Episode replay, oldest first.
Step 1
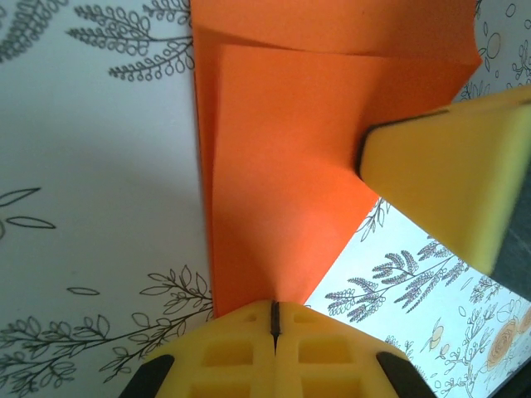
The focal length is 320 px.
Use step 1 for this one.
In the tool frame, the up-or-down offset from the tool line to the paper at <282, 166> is 0.044 meters up.
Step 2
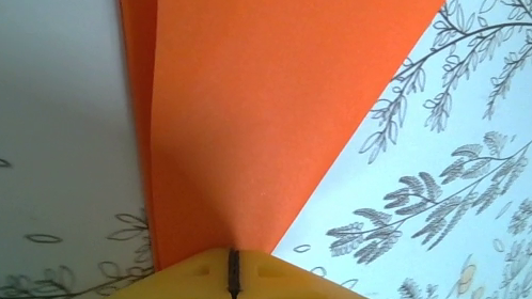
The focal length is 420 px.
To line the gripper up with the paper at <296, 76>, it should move 0.013 meters to the right and 0.041 meters up.
